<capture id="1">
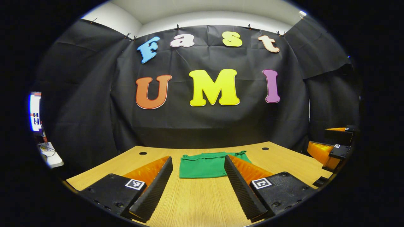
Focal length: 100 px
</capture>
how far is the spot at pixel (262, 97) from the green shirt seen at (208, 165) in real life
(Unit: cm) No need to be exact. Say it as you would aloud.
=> sixty-seven centimetres
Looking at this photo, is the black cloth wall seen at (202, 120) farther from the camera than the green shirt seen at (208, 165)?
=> yes
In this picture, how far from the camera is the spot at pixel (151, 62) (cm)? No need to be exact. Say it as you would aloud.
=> sixty-nine centimetres
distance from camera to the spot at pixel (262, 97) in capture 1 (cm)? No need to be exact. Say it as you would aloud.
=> sixty-eight centimetres
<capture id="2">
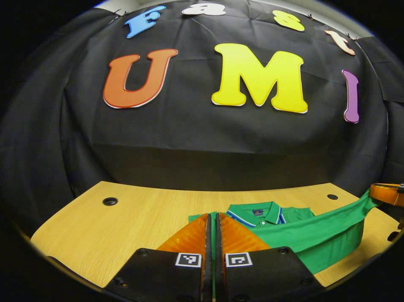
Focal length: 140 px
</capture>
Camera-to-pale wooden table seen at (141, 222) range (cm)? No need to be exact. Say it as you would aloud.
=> twenty-eight centimetres
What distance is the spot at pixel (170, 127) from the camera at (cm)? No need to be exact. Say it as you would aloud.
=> forty-two centimetres
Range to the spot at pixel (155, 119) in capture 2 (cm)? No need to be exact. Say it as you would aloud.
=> forty-two centimetres
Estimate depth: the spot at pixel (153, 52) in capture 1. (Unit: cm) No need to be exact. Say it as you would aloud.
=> sixty-eight centimetres
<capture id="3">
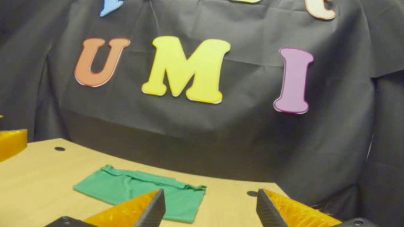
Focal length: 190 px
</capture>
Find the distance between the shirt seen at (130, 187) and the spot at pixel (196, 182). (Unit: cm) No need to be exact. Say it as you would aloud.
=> twenty-six centimetres
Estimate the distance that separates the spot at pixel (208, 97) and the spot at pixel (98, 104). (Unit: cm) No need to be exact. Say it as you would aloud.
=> fifty-two centimetres
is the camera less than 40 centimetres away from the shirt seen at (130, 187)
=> no
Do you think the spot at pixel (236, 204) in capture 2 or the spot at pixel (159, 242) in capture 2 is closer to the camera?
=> the spot at pixel (159, 242) in capture 2
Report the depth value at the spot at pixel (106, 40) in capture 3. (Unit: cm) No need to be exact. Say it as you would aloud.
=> eighty-four centimetres
